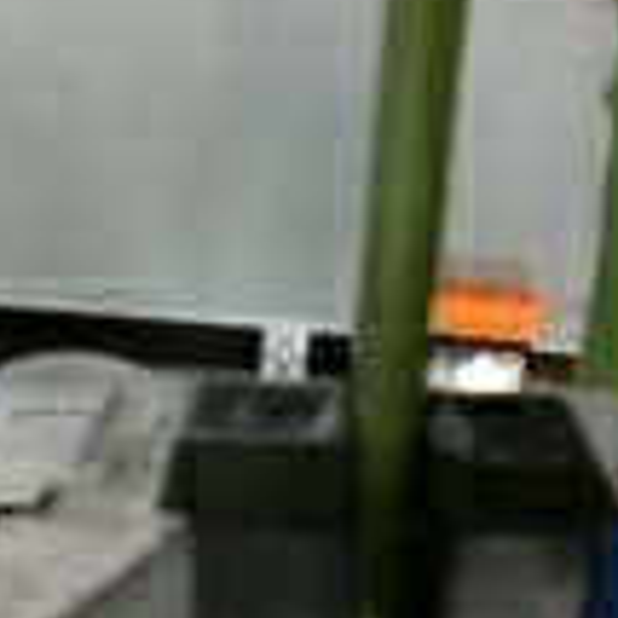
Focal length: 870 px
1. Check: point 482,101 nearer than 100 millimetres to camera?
no
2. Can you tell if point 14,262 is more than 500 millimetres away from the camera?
no
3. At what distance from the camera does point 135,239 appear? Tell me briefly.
Depth: 308 millimetres.
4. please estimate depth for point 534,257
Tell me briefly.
Approximately 310 millimetres.
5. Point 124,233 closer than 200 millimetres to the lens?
no
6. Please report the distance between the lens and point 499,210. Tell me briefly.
That's 302 millimetres.
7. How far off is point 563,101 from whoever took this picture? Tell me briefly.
I'd estimate 287 millimetres.
